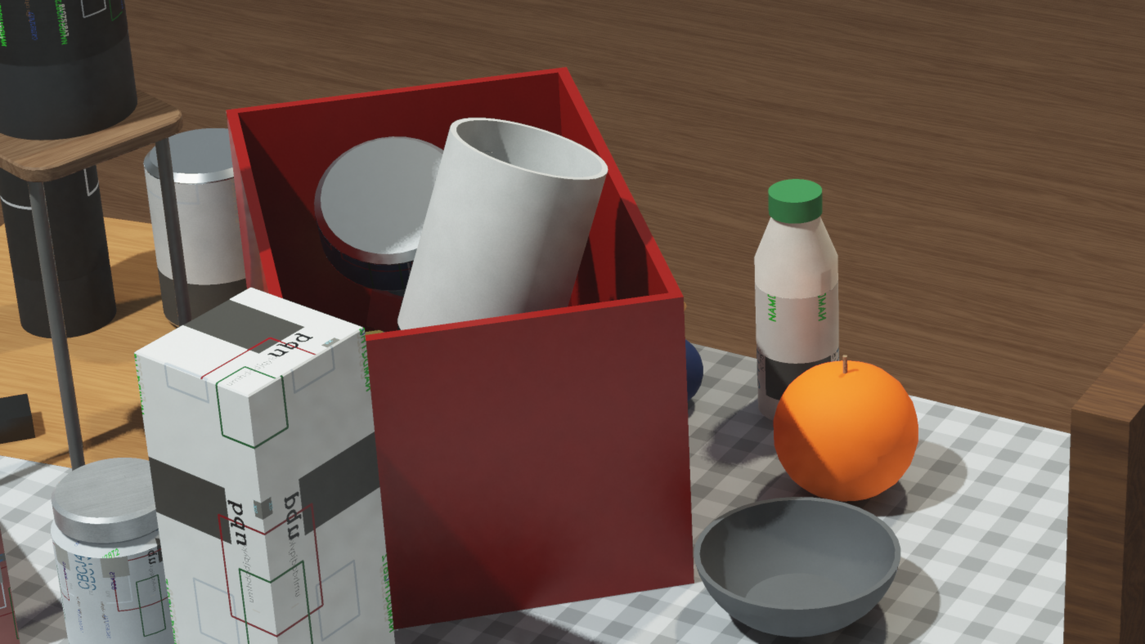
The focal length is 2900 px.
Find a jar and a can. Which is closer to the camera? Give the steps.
Jar: pixel (110, 555), depth ≈ 140.3 cm
Can: pixel (376, 209), depth ≈ 158.1 cm
Compare the depths: 140.3 < 158.1
Closer to the camera: jar
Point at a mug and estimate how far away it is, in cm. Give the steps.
Location: (502, 224)
Edge pixels: (426, 217), (581, 259)
Size in the image = sqrt((581 - 426)^2 + (259 - 217)^2) = 161 px
Physical size ≈ 8.2 cm
Depth = focal length * physical size / size in the image = 2900 * 8.2 / 161 = 147.7 cm
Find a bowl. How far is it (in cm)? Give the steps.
Location: (797, 564)
Edge pixels: (697, 567), (897, 567)
Size in the image = 897 - 697 = 200 px
Physical size ≈ 10.2 cm
Depth = focal length * physical size / size in the image = 2900 * 10.2 / 200 = 147.9 cm
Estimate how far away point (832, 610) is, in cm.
143.5
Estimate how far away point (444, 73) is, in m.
3.764
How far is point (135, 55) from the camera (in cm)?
387.0
